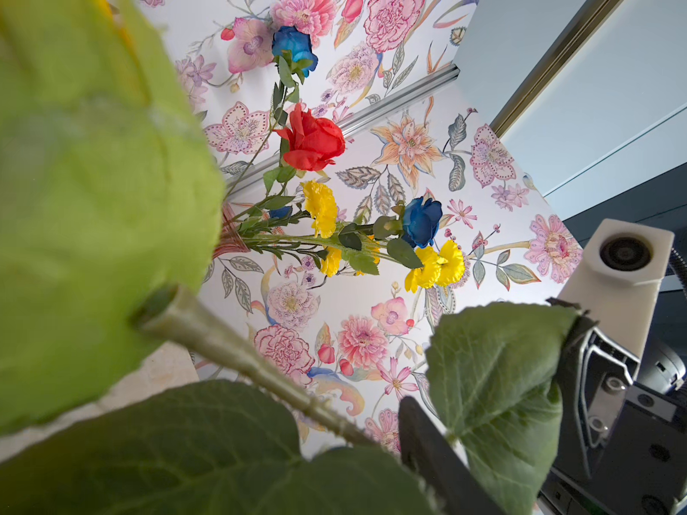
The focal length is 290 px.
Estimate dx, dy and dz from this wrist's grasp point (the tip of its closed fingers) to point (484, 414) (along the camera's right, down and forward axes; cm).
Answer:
(5.4, 0.2, 0.8)

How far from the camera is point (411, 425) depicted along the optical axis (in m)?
0.082

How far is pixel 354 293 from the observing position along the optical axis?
2.353 feet

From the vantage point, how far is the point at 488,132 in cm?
84.2

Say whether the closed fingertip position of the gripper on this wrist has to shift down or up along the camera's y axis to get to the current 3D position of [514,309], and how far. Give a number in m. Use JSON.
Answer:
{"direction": "up", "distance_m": 0.029}

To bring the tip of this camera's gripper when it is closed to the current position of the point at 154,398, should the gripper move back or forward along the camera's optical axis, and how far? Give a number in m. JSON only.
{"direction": "back", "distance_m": 0.035}

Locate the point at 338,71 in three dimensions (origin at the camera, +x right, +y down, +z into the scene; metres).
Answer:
(-0.012, -0.387, 0.630)

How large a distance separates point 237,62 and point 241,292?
0.455 metres

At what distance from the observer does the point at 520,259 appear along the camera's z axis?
763 millimetres

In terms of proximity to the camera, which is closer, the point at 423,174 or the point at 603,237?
the point at 603,237

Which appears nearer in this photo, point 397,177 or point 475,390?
point 475,390

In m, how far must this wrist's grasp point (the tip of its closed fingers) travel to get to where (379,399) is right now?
0.629

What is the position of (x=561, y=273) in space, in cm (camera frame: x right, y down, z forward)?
(54.8, 3.7, 76.0)

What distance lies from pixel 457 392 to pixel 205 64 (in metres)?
0.552

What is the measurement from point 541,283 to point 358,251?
1.847ft

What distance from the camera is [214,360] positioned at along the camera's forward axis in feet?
0.204

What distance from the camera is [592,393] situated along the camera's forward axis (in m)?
0.150

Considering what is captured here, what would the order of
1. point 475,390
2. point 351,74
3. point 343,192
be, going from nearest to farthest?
point 475,390, point 351,74, point 343,192

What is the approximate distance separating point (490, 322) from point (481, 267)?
2.306 feet

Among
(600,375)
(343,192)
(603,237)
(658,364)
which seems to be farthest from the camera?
(343,192)

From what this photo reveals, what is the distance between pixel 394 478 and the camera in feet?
0.174

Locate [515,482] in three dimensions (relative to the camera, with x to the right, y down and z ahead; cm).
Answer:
(5.9, 7.2, 10.4)

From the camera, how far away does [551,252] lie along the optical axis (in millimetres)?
771

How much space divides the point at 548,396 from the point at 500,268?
717 millimetres

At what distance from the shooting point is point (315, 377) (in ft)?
2.190

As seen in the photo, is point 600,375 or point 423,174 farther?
point 423,174

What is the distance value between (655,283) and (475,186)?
687 mm
